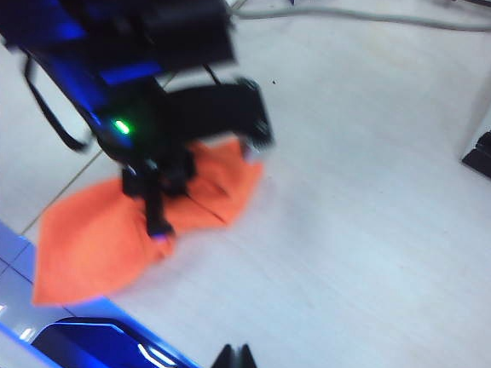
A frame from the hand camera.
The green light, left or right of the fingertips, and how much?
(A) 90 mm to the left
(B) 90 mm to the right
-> A
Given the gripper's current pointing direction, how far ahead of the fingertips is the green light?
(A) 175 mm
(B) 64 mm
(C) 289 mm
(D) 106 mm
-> A
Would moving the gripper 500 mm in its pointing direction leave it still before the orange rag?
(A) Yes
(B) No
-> B
